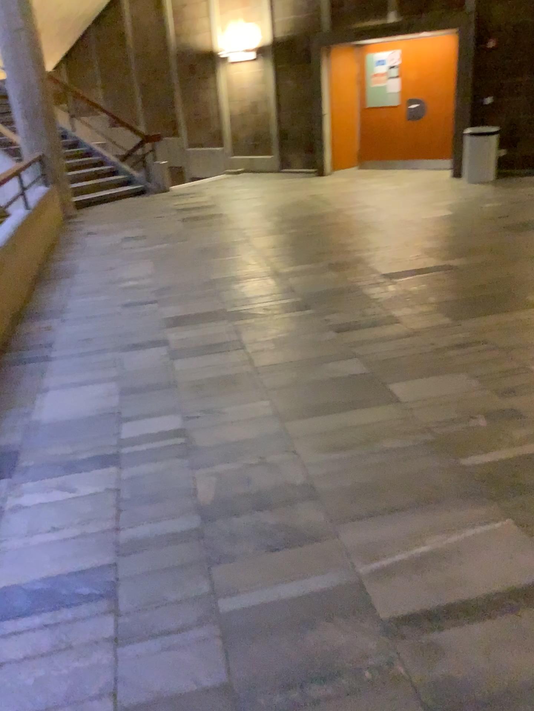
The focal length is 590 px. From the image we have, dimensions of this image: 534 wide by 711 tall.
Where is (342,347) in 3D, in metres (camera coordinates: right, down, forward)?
(0.45, 0.00, 3.49)

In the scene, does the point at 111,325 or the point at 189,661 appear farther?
the point at 111,325

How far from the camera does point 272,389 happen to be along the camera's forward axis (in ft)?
10.1

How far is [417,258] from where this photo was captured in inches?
192

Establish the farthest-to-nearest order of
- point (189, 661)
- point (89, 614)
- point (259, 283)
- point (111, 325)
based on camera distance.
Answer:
point (259, 283), point (111, 325), point (89, 614), point (189, 661)

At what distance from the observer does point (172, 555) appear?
201 cm

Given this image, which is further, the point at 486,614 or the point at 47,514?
the point at 47,514

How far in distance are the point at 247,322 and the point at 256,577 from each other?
2.29 metres

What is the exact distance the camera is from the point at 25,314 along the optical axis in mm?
4500

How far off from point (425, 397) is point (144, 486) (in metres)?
1.40

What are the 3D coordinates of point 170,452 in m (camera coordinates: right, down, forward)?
(-0.42, 0.46, 2.59)

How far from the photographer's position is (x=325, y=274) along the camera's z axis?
15.6 ft

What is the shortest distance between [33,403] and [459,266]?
3274 mm

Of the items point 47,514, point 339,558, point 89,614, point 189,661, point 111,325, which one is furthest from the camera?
point 111,325

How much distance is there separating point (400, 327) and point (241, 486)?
5.83ft

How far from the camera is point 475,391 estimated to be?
9.43ft

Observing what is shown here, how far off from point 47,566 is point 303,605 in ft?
2.92

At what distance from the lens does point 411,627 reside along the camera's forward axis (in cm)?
167

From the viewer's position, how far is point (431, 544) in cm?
196

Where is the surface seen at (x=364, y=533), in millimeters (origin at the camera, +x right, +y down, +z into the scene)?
(340, 641, 2031)

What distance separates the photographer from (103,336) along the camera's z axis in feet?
13.1

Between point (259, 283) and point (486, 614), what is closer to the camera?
point (486, 614)

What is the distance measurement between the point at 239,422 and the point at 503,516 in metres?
1.23
